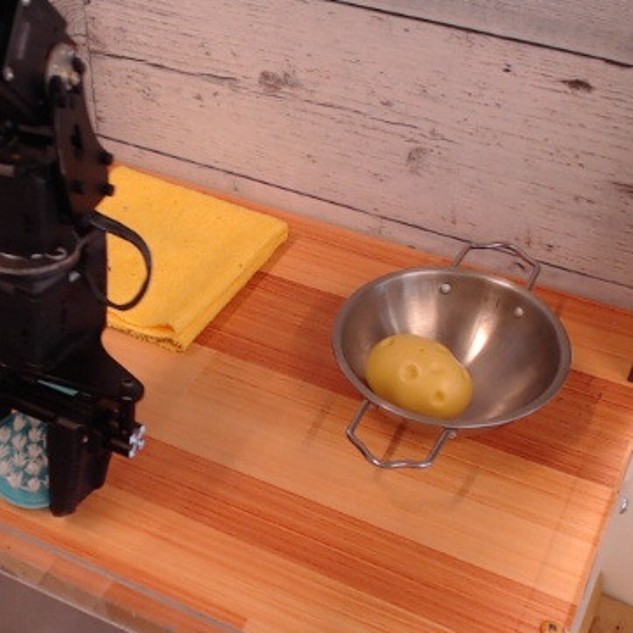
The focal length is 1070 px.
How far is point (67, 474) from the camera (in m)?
0.406
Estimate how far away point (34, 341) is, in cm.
38.3
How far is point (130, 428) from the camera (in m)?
0.395
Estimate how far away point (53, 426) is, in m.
0.396
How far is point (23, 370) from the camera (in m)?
0.393
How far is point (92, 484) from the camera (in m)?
0.435
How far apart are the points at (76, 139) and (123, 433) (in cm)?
11.1
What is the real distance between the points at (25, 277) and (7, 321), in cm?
2.8
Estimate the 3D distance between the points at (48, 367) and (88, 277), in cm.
3.6
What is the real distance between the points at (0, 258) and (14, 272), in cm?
1.1
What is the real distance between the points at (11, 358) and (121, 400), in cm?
4.6
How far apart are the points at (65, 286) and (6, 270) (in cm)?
2.8
